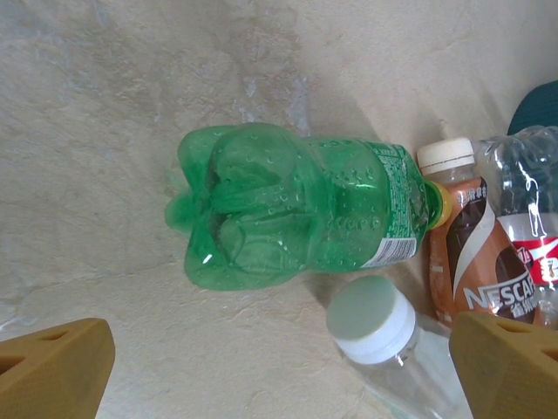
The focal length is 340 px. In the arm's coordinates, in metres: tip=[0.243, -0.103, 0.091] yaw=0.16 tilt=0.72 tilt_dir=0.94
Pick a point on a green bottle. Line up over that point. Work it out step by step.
Green bottle: at (277, 204)
Going straight down, the gripper lands at: (192, 283)
Gap right in the picture: about 0.006 m
Gap up in the picture: about 0.036 m
Picture right, in the arm's axes = (cos(yaw), sin(yaw)) = (cos(0.16), sin(0.16)) = (0.987, 0.159)
Picture up, in the arm's axes = (-sin(yaw), cos(yaw)) = (-0.159, 0.987)
Move = gap right * picture right + gap up * picture up = 0.006 * (0.987, 0.159) + 0.036 * (-0.159, 0.987) = (0.000, 0.036) m
Target = tip + move = (0.243, -0.103) + (0.000, 0.036) = (0.243, -0.067) m
Distance to move = sqrt(0.000^2 + 0.036^2) = 0.036 m
Lined up before moving (within 0.02 m)? 0.036 >= 0.02, so no
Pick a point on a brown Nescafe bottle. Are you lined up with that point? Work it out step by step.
Brown Nescafe bottle: at (479, 274)
Going straight down, the gripper lands at: (192, 283)
Gap right in the picture: about 0.154 m
Gap up in the picture: about -0.002 m
Picture right, in the arm's axes = (cos(yaw), sin(yaw)) = (cos(0.16), sin(0.16)) = (0.987, 0.159)
Picture up, in the arm's axes = (-sin(yaw), cos(yaw)) = (-0.159, 0.987)
Move = gap right * picture right + gap up * picture up = 0.154 * (0.987, 0.159) + (-0.002) * (-0.159, 0.987) = (0.152, 0.023) m
Target = tip + move = (0.243, -0.103) + (0.152, 0.023) = (0.395, -0.080) m
Distance to move = sqrt(0.152^2 + 0.023^2) = 0.154 m
Lined up (within 0.02 m)? 0.154 >= 0.02, so no
